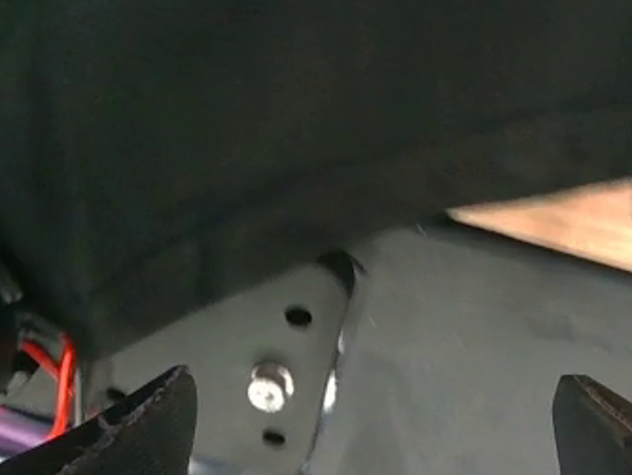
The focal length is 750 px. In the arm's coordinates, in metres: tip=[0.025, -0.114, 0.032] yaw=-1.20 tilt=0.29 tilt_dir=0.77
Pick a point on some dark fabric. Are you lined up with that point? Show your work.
Dark fabric: pixel (256, 57)
Spot straight below the gripper: (392, 320)
Offset right in the image ≈ -0.026 m
Offset up in the image ≈ 0.058 m
Image right, in the arm's axes = (cos(yaw), sin(yaw)) = (cos(-1.20), sin(-1.20)) = (0.362, -0.932)
Image up, in the arm's axes = (-sin(yaw), cos(yaw)) = (0.932, 0.362)
Move = offset right × image right + offset up × image up = -0.026 × (0.362, -0.932) + 0.058 × (0.932, 0.362) = (0.045, 0.045) m
Target = tip + move = (0.025, -0.114) + (0.045, 0.045) = (0.070, -0.069) m
Distance to move = √(0.045² + 0.045²) = 0.064 m
Lined up (within 0.02 m)? 0.064 ≥ 0.02, so no
